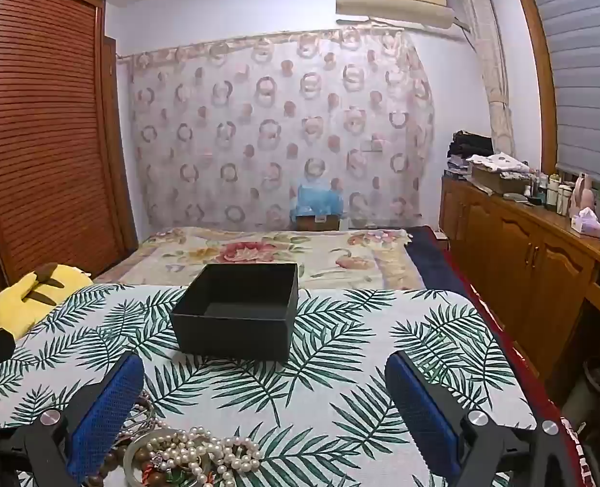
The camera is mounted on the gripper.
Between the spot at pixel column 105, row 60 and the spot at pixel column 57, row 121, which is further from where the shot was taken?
the spot at pixel column 105, row 60

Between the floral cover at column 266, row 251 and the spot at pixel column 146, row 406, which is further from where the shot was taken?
the floral cover at column 266, row 251

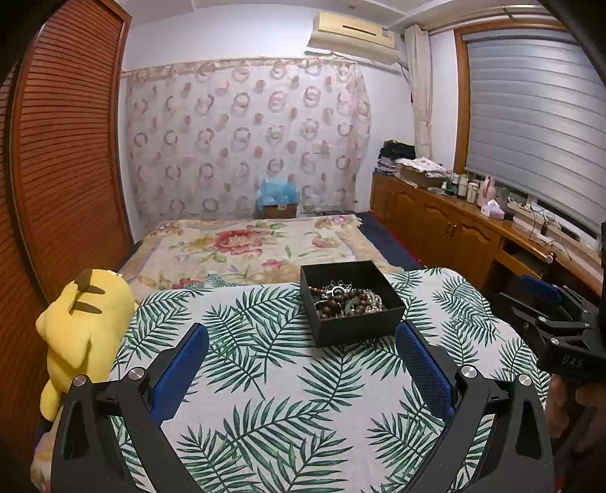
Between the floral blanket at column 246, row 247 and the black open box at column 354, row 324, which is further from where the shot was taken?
the floral blanket

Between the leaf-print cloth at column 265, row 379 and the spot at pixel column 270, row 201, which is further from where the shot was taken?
the spot at pixel column 270, row 201

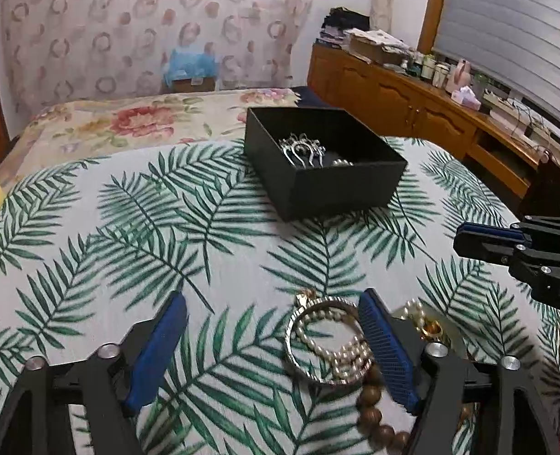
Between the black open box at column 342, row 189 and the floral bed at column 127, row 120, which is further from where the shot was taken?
the floral bed

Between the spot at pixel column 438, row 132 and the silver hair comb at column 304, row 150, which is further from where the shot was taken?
the spot at pixel column 438, row 132

